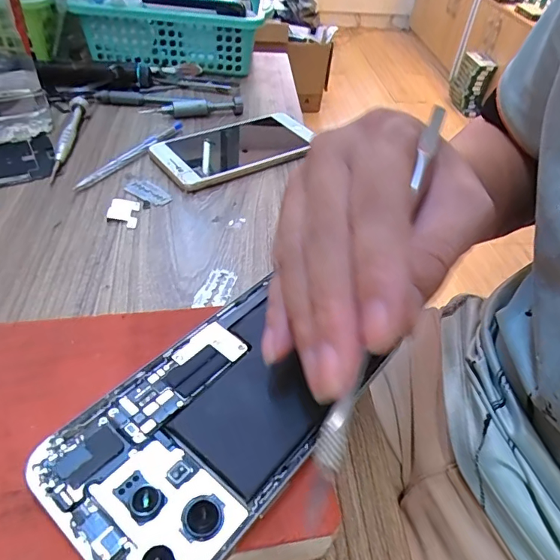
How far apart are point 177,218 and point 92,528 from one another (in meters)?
0.241

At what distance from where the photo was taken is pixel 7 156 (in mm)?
400

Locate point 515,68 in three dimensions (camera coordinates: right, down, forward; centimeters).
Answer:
(17.9, -16.1, 34.3)

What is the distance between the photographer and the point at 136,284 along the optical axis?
0.297 metres

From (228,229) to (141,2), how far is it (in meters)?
0.333

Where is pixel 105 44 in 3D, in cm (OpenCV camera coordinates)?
(-20.9, -28.2, 53.9)

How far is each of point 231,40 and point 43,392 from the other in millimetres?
454

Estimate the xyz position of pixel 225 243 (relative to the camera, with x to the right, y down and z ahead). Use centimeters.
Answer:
(-4.0, -2.7, 33.2)

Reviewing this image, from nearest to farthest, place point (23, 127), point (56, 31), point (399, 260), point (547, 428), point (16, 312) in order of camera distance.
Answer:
point (399, 260) < point (16, 312) < point (547, 428) < point (23, 127) < point (56, 31)

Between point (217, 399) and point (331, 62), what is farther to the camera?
point (331, 62)

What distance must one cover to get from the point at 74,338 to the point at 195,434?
0.079 metres

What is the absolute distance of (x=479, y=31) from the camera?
211.4 cm

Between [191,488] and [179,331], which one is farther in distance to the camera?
[179,331]

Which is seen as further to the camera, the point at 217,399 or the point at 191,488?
the point at 217,399

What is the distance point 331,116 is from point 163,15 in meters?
1.897

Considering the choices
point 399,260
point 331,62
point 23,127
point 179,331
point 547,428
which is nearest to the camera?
point 399,260

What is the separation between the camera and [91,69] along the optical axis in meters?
0.511

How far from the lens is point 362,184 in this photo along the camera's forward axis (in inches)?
6.83

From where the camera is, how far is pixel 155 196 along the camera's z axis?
1.205 feet

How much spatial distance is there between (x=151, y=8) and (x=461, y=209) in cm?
48.0

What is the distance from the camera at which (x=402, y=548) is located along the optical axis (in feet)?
0.647

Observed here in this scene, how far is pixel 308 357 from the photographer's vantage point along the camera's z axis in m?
0.160

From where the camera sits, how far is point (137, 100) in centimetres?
48.3
